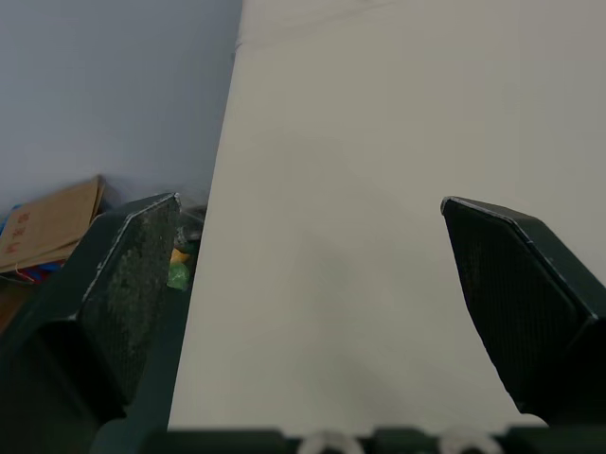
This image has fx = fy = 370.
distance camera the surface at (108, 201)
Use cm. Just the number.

100.1

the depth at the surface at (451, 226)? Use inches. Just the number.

3.8

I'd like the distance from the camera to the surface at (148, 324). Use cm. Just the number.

7.6

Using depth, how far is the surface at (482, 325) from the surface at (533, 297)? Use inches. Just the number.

0.7

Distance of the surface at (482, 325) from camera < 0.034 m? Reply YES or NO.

NO

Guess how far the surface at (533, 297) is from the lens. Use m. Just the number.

0.065

